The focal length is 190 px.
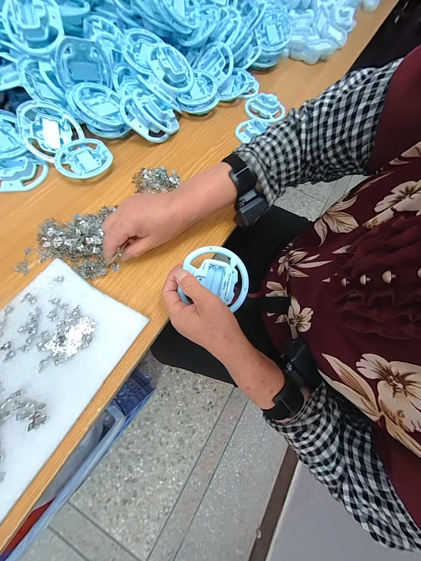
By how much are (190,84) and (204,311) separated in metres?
0.56

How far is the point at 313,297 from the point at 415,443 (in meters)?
0.16

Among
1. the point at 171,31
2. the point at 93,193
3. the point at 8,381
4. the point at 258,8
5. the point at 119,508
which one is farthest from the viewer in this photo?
the point at 119,508

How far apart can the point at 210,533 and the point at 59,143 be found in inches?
59.00

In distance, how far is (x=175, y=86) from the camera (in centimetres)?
43.5

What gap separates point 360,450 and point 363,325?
14.6 centimetres

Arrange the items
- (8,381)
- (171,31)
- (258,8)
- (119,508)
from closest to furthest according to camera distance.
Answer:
(8,381)
(171,31)
(258,8)
(119,508)

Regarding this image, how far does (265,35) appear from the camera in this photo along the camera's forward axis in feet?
1.73

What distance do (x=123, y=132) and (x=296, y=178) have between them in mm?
386

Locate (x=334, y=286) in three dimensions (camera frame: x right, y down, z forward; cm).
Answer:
(16.4, 0.8, 24.6)

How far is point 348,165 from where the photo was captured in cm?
25.4

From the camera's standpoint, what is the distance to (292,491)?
0.77 meters

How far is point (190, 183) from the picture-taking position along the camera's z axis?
27.1 cm

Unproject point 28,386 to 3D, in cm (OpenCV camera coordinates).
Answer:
(-23.7, 13.9, 24.1)

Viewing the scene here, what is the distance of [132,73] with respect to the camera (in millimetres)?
431

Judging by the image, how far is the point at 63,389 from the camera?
0.795 ft

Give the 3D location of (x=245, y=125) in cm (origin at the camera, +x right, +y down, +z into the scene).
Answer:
(8.5, -37.4, 44.8)

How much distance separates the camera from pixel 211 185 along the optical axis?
267mm

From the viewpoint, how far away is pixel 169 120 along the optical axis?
1.347ft

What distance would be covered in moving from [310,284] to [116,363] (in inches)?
11.92

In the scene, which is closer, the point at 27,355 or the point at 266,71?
the point at 27,355

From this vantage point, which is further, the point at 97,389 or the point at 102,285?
the point at 102,285

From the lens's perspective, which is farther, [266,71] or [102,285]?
[266,71]
